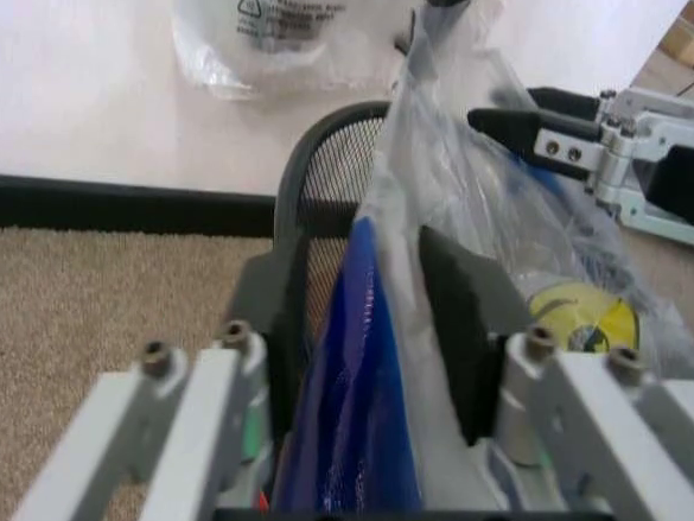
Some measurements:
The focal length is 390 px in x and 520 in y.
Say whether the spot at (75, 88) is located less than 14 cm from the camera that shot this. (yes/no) No
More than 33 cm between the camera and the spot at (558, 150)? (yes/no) No
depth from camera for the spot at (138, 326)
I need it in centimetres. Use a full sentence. The estimated depth of the spot at (138, 326) from the camera is 38.5 cm.
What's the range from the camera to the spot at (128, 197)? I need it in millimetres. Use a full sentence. The distance between the lens and the spot at (128, 197) is 411 mm.
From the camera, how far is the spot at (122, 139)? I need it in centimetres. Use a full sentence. The z-distance from the camera to the spot at (122, 139) is 37.7 cm.
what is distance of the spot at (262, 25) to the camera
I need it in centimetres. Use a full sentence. The spot at (262, 25) is at a depth of 30.7 cm.
